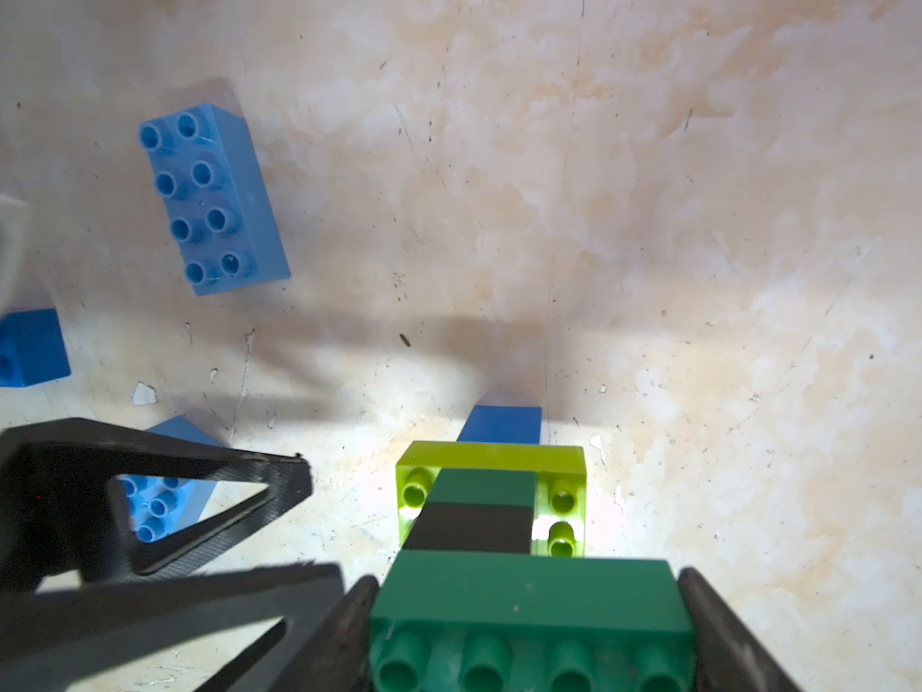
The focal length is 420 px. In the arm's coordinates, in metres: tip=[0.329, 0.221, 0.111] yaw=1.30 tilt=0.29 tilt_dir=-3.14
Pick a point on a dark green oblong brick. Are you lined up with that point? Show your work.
Dark green oblong brick: at (528, 599)
Going straight down, the gripper lands at: (526, 597)
Offset right in the image ≈ 0.001 m
Offset up in the image ≈ 0.008 m
Image right, in the arm's axes = (cos(yaw), sin(yaw)) = (cos(1.30), sin(1.30)) = (0.267, 0.964)
Image up, in the arm's axes = (-sin(yaw), cos(yaw)) = (-0.964, 0.267)
Move = offset right × image right + offset up × image up = 0.001 × (0.267, 0.964) + 0.008 × (-0.964, 0.267) = (-0.007, 0.003) m
Target = tip + move = (0.329, 0.221) + (-0.007, 0.003) = (0.322, 0.224) m
Length of the move = √((-0.007)² + 0.003²) = 0.008 m
Lined up (within 0.02 m)? 0.008 < 0.02, so yes
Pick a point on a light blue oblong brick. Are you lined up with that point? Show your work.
Light blue oblong brick: at (211, 200)
Going straight down, the gripper lands at: (526, 597)
Offset right in the image ≈ -0.131 m
Offset up in the image ≈ 0.095 m
Image right, in the arm's axes = (cos(yaw), sin(yaw)) = (cos(1.30), sin(1.30)) = (0.267, 0.964)
Image up, in the arm's axes = (-sin(yaw), cos(yaw)) = (-0.964, 0.267)
Move = offset right × image right + offset up × image up = -0.131 × (0.267, 0.964) + 0.095 × (-0.964, 0.267) = (-0.127, -0.101) m
Target = tip + move = (0.329, 0.221) + (-0.127, -0.101) = (0.202, 0.120) m
Length of the move = √((-0.127)² + (-0.101)²) = 0.162 m
Lined up (within 0.02 m)? 0.162 ≥ 0.02, so no
